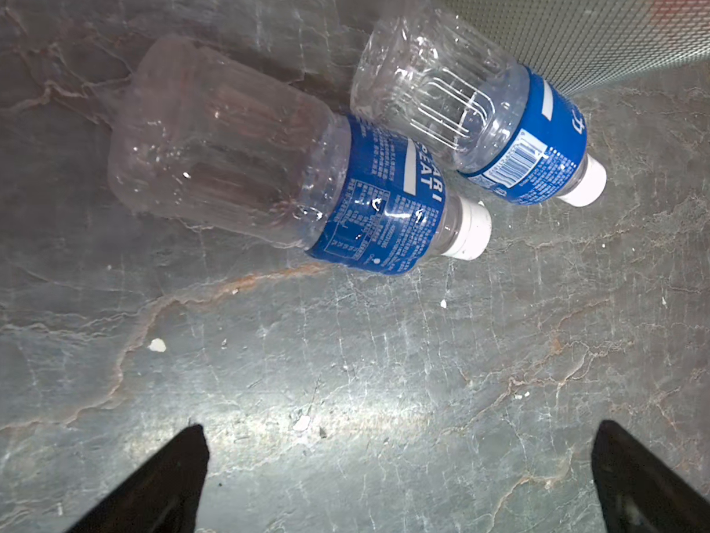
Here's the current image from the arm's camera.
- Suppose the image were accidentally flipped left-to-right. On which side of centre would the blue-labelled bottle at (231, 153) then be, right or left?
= right
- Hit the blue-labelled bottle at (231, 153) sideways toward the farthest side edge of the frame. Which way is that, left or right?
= right
